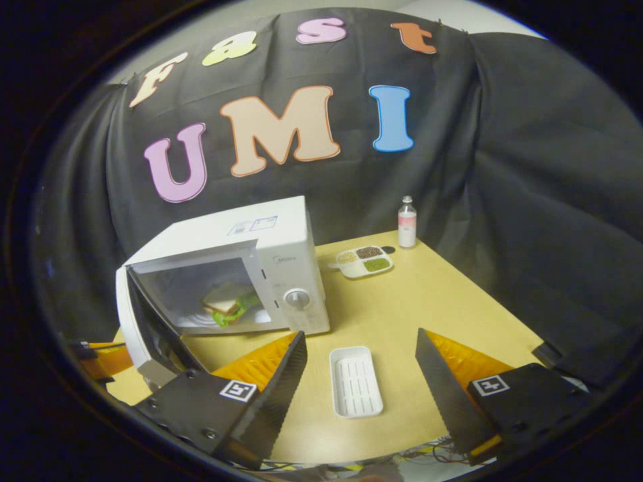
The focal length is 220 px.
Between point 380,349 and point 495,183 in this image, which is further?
point 495,183

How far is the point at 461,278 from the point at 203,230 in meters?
0.652

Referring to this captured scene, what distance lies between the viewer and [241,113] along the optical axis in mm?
545

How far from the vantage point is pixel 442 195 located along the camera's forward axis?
0.787 meters

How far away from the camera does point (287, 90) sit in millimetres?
525

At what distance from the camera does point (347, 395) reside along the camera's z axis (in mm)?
261

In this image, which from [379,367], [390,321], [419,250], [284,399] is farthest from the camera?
[419,250]

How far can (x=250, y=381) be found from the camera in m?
0.077

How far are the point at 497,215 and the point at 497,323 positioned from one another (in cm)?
58.8

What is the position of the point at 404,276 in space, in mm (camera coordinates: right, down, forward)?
(224, 111, 545)

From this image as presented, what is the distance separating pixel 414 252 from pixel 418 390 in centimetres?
50.0

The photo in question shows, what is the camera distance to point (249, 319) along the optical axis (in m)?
0.437

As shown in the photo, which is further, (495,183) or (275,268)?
(495,183)

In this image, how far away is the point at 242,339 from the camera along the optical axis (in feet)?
1.407

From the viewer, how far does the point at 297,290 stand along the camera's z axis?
0.348 m

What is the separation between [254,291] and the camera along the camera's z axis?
18.39 inches

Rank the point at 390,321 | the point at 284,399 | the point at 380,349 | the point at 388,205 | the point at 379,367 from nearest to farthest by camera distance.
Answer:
the point at 284,399
the point at 379,367
the point at 380,349
the point at 390,321
the point at 388,205

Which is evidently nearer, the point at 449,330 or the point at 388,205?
the point at 449,330

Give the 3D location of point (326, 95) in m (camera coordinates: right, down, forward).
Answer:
(-0.010, -0.541, 0.550)

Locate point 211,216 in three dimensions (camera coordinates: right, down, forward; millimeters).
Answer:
(-299, -75, 523)

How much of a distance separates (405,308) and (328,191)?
0.495 m

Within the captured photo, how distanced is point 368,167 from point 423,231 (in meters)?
0.392

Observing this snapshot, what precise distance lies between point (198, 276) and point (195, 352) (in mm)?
296
